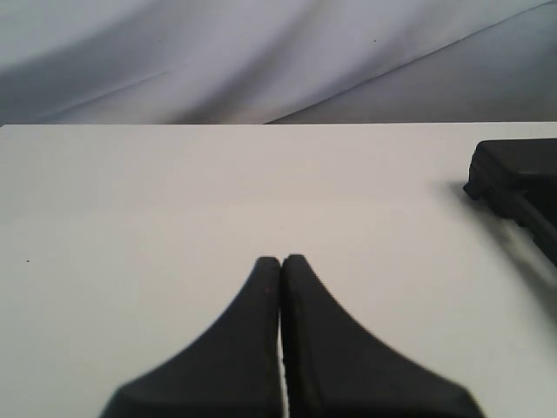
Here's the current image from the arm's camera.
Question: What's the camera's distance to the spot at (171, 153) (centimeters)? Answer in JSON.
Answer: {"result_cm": 60.4}

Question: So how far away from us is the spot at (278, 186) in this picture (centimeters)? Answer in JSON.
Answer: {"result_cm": 52.1}

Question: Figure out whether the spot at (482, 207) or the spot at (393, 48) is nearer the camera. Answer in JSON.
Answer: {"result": "spot at (482, 207)"}

